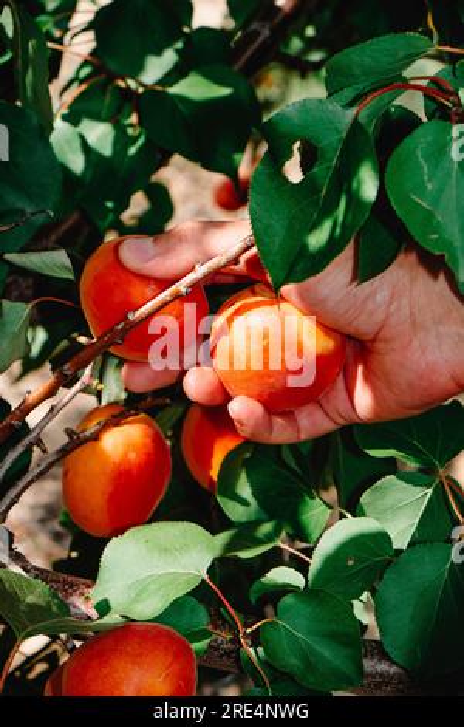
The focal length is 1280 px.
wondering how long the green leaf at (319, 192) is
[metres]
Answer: ~0.067 metres
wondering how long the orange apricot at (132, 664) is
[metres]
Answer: ~0.053 metres
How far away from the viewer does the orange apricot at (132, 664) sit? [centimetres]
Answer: ~47.1 centimetres
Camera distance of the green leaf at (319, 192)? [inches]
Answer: ~17.7 inches
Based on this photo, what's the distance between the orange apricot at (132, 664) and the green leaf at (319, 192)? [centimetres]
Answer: ~18.4 centimetres
